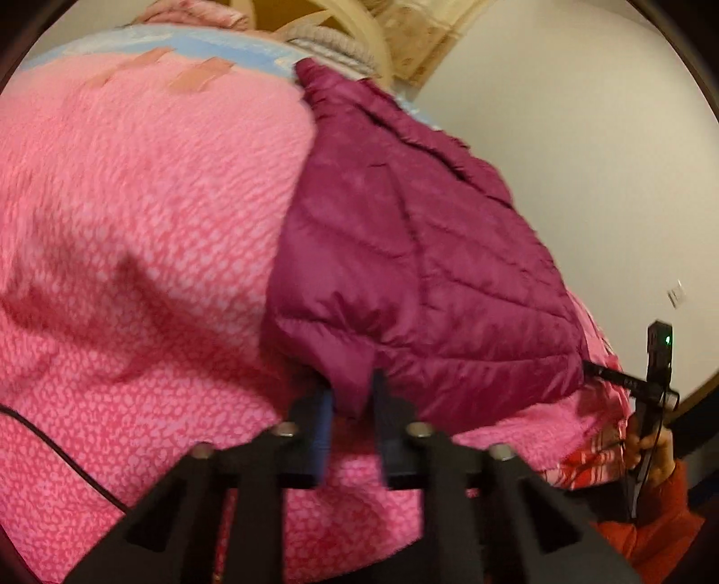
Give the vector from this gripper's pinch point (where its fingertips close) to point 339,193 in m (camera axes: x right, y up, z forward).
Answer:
(-0.006, 0.094, 0.005)

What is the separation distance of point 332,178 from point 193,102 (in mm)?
130

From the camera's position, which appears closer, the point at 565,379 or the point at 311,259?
the point at 311,259

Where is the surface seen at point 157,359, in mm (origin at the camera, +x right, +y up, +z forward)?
(-97, -26, 112)

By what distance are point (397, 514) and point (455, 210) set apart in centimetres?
22.5

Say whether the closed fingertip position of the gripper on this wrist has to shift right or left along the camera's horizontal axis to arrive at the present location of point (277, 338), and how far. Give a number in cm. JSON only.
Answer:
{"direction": "left", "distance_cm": 2.8}

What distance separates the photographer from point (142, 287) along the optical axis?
3.43 inches

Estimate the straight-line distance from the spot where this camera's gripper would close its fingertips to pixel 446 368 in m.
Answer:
0.049

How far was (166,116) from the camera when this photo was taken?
0.111 metres

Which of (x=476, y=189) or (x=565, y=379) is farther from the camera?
(x=476, y=189)

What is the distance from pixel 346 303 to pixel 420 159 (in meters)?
0.229

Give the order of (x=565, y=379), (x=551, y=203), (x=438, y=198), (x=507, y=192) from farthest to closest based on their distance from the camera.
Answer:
(x=551, y=203) → (x=507, y=192) → (x=565, y=379) → (x=438, y=198)

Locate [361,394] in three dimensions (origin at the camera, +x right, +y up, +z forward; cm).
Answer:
(0.4, -3.4, 10.4)

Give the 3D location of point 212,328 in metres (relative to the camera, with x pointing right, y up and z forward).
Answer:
(-0.056, -0.008, 0.101)

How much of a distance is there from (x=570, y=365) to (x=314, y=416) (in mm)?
323

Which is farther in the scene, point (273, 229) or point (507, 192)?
point (507, 192)

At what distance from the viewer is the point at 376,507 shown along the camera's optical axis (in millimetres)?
112

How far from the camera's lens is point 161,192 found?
3.60 inches

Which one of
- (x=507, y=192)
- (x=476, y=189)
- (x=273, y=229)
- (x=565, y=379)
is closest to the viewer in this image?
(x=273, y=229)

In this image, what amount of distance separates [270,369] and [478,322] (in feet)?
0.402

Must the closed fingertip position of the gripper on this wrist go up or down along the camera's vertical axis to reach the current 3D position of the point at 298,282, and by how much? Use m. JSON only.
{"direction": "up", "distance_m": 0.044}

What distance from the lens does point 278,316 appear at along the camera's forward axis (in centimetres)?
9.9

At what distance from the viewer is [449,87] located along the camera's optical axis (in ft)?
4.875

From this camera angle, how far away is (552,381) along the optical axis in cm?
23.2

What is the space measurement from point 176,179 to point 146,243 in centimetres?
3.7

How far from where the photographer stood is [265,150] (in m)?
0.137

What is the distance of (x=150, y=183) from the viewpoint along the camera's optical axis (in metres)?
0.089
